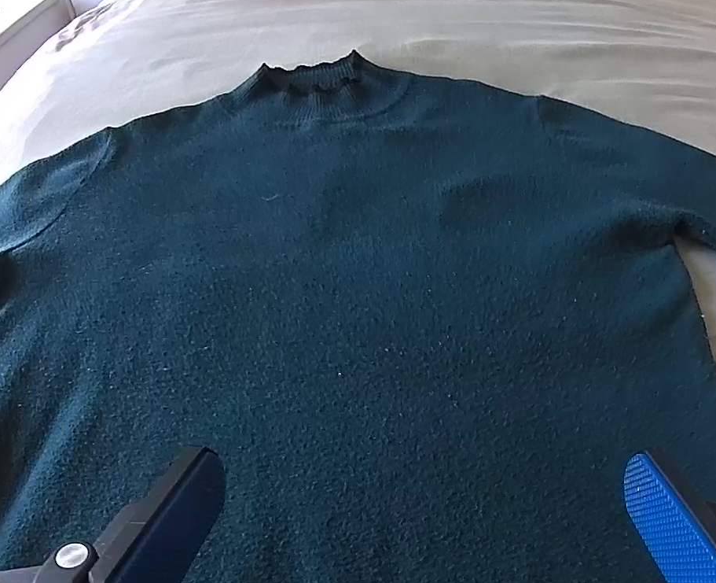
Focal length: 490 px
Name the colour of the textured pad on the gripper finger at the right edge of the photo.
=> Bright blue
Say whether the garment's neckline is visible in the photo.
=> Yes, it is visible.
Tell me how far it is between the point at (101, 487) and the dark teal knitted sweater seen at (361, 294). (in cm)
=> 21.0 centimetres
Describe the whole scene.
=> A dark teal knitted sweater with a short, raised collar is spread out on a pale, slightly wrinkled fabric surface. Its body fills most of the view, with the sleeves running off the sides and small bits of lint or pilling on the knit. Two gripper fingers reach in from the lower left and lower right.
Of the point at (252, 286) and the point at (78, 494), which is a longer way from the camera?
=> The point at (252, 286)
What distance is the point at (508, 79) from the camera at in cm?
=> 52.3 centimetres
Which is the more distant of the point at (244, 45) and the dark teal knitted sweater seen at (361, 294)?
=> The point at (244, 45)
